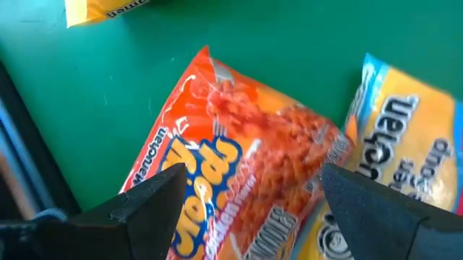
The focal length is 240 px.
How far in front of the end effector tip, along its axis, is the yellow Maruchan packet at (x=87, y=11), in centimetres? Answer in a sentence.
The forward offset of the yellow Maruchan packet at (x=87, y=11) from the gripper's fingertips along the approach axis is 7.6 cm.
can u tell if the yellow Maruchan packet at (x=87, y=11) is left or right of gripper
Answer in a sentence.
With the gripper as reference, the yellow Maruchan packet at (x=87, y=11) sits to the left.
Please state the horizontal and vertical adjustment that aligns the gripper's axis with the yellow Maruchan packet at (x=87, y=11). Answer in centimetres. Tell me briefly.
Go 10.8 cm left and 7.8 cm up.
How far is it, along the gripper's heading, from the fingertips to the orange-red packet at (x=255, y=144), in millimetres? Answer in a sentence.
The approach-axis offset between the TCP and the orange-red packet at (x=255, y=144) is 19 mm.
